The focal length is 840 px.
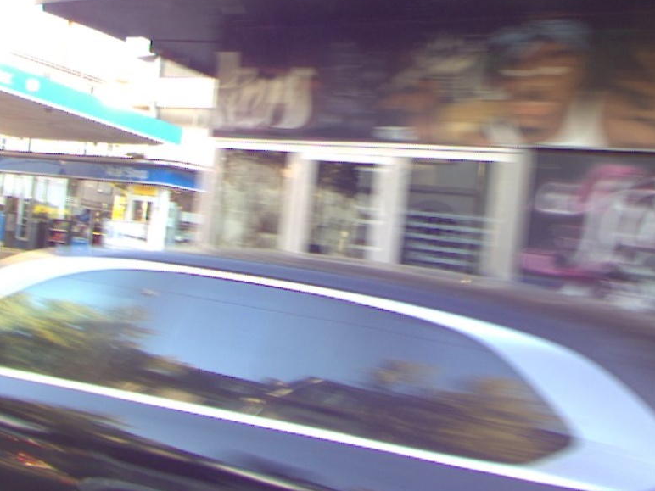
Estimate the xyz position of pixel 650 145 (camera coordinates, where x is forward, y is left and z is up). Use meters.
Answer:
(6.50, -2.50, 0.75)

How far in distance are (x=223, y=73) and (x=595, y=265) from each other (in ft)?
13.9

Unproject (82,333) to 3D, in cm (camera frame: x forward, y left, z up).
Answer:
(285, 84, -29)

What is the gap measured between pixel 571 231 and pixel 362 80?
249 centimetres

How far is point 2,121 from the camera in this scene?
25.9 metres

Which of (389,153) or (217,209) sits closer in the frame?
(389,153)

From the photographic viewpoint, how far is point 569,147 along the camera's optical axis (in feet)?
21.8

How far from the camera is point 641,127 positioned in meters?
6.56

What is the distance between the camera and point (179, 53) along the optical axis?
10358mm

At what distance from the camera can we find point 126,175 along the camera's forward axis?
86.9 ft

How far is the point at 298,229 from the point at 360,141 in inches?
40.6

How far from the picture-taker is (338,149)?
7.95 metres

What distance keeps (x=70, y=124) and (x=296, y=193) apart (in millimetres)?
17849

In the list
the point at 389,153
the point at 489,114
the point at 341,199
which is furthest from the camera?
the point at 341,199

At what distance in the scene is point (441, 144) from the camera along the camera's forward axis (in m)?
7.39

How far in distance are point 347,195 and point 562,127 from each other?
6.23 m

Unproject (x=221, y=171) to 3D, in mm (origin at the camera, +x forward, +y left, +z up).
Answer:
(8774, 1101, 739)

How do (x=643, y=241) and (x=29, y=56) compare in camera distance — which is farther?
(x=29, y=56)

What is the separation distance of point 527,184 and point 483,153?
22.1 inches

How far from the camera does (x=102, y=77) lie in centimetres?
6420

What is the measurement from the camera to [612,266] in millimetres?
6413

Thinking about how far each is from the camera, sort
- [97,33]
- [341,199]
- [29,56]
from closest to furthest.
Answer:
[97,33] < [341,199] < [29,56]

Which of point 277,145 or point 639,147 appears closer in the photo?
point 639,147
